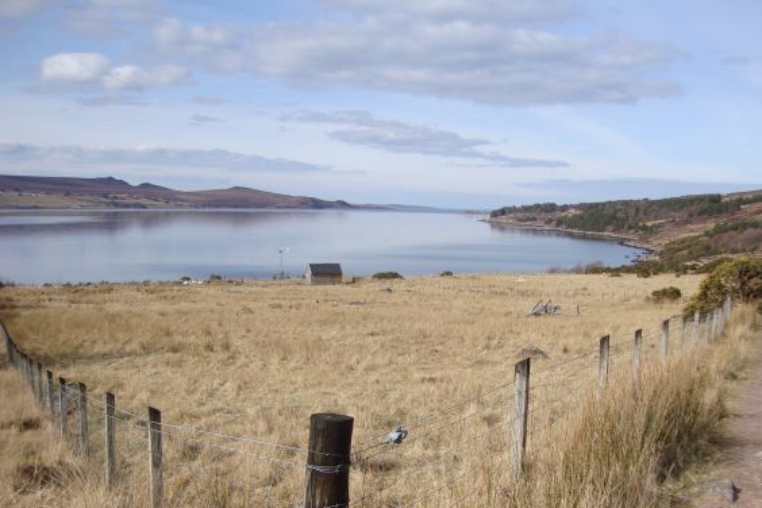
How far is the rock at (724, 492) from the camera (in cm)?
644.5
